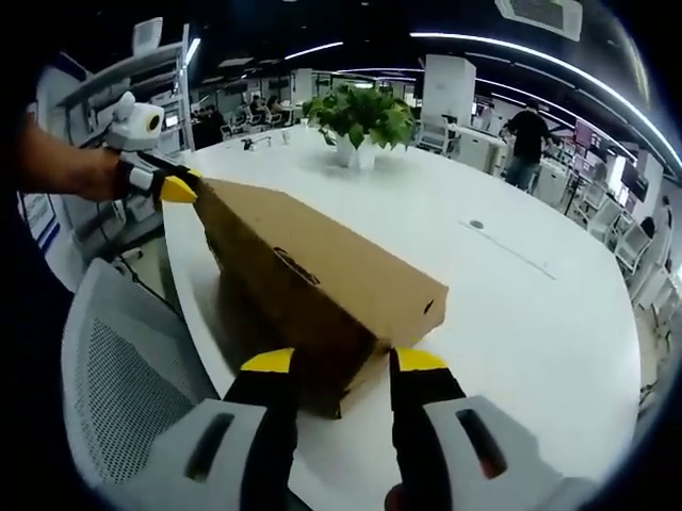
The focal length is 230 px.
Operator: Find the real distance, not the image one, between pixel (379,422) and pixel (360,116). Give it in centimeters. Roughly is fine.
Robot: 71
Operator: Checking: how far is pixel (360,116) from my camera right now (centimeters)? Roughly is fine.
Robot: 59
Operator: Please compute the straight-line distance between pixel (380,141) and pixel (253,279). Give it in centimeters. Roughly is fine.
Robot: 63
